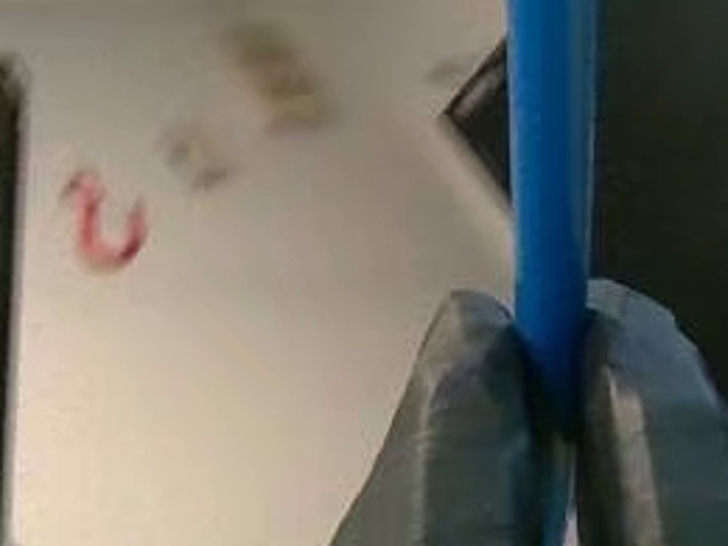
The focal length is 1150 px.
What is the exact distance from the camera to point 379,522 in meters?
0.074

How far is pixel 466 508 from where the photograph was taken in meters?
0.072

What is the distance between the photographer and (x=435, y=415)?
0.080 m

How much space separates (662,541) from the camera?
0.068 m

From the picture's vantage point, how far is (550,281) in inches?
3.67

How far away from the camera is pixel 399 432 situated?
3.27 inches
